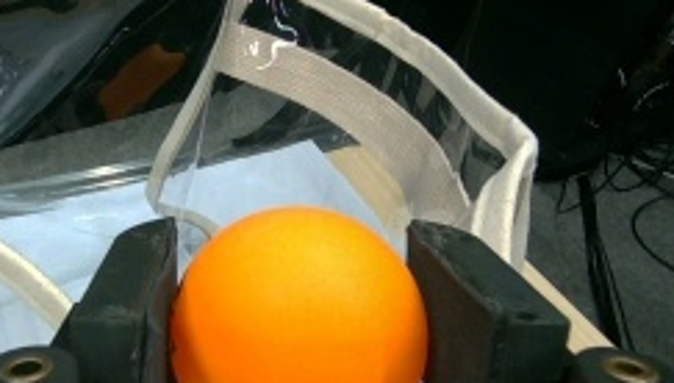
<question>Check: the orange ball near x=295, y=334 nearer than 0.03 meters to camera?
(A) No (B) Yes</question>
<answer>A</answer>
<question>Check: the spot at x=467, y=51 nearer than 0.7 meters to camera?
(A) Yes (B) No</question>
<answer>B</answer>
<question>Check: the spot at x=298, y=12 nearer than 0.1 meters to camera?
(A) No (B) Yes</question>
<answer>A</answer>
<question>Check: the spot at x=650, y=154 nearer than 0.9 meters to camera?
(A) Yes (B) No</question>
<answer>B</answer>
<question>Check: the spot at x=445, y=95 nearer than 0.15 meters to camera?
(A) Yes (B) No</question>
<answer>B</answer>
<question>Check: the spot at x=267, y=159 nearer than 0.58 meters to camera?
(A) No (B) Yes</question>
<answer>B</answer>
